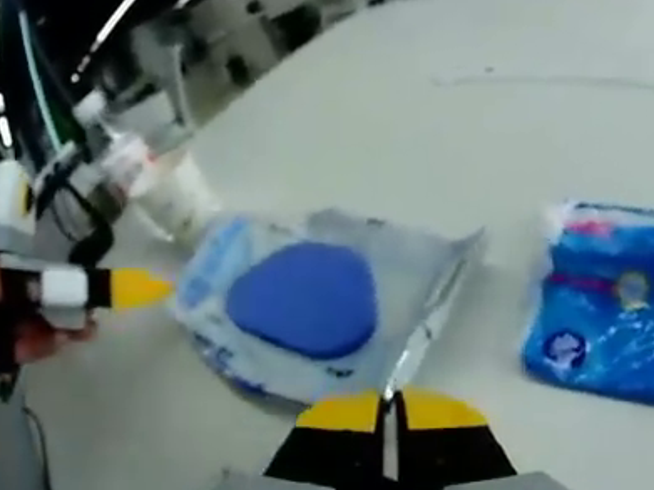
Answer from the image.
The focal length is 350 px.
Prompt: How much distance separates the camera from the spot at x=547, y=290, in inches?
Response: It's 5.2 in away.

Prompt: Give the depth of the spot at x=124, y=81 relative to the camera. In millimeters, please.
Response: Around 3757 mm.

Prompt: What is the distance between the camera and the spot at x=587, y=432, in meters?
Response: 0.098 m from the camera.

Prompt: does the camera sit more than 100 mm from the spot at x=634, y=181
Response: Yes.

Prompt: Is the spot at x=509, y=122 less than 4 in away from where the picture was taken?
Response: No.

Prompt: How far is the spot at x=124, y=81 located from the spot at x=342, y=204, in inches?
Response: The distance is about 192.4 in.

